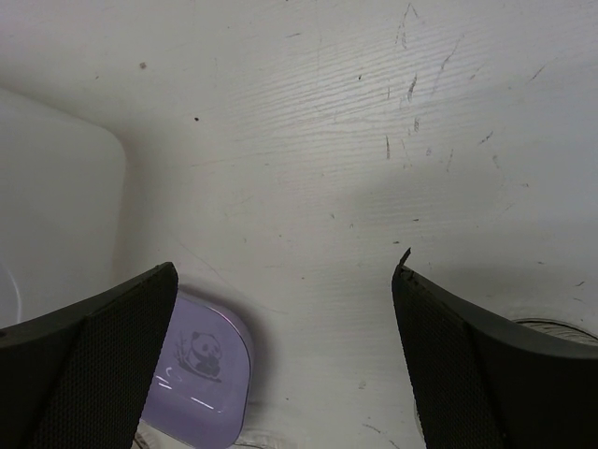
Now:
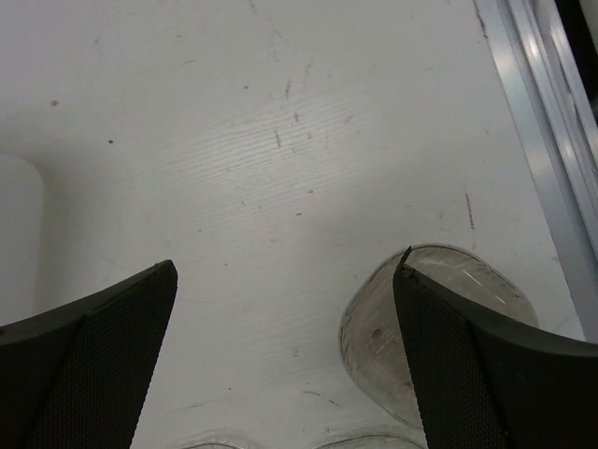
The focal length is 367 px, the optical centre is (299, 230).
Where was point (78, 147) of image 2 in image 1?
[162, 119]
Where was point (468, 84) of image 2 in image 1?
out of view
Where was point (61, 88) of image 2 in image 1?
[150, 50]
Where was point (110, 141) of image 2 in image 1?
[196, 119]
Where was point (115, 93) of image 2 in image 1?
[206, 63]
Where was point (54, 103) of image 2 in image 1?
[143, 65]
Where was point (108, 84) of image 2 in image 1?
[200, 52]
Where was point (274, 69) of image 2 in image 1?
[399, 58]
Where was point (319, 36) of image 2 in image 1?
[469, 19]
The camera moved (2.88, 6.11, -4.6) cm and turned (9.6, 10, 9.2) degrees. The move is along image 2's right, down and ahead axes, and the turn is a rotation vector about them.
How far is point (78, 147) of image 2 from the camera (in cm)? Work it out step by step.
Same point in image 1: (162, 119)
Lens distortion: small
With the camera's turn undone = (162, 119) rotated by (-9.6, -10, -9.2) degrees = (77, 206)
Parallax in y = 206 − 147 = 59 px
Pixels from centre = 206 − 230 = -24 px
Depth = (focal length × move down − pixels from centre × move ahead) ÷ parallax = (367 × 6.11 − (-24) × (-4.6)) ÷ 59 = (2242.37 − 110.4) ÷ 59 = 2131.97 ÷ 59 = 36.1 cm
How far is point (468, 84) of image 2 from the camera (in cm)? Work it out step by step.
Same point in image 1: out of view, so can't triangulate
Estimated depth ≈ 29.7 cm
